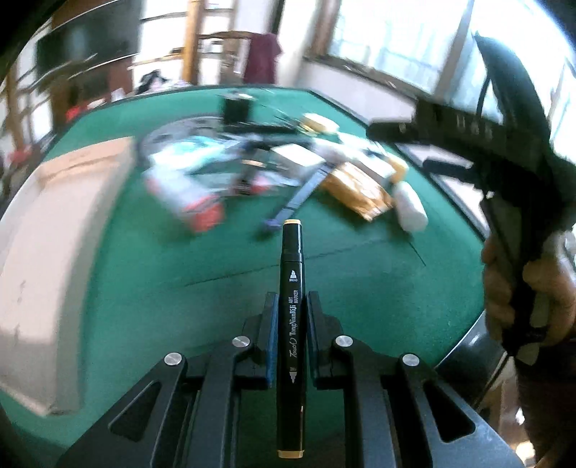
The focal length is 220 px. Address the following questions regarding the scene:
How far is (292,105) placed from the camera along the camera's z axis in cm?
50.0

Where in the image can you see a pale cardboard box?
(54, 252)

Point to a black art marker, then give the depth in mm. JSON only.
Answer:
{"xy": [292, 324], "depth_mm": 98}

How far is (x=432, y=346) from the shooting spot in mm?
157

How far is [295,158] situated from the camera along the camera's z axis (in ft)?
0.83

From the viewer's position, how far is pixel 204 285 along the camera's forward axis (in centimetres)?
15.9

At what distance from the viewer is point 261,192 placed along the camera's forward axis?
0.23 metres

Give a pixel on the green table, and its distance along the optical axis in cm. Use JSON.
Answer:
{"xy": [360, 288], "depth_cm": 18.5}

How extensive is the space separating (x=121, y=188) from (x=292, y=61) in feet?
6.51

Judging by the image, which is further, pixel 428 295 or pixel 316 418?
pixel 428 295

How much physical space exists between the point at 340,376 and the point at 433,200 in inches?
14.70

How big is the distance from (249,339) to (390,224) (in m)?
0.23

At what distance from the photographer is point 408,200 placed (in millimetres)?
237

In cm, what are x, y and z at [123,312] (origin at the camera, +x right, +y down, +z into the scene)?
(-12.5, 5.0, 12.7)

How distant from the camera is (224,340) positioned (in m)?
0.14

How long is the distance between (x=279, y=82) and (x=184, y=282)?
2.03 meters

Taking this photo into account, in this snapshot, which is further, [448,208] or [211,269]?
[448,208]

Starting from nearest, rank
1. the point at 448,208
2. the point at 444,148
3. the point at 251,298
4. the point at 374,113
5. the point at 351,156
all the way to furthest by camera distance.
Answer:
1. the point at 444,148
2. the point at 251,298
3. the point at 351,156
4. the point at 448,208
5. the point at 374,113

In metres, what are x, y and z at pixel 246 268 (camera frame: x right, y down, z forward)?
(-0.034, 0.018, 0.176)

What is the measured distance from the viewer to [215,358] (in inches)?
2.59
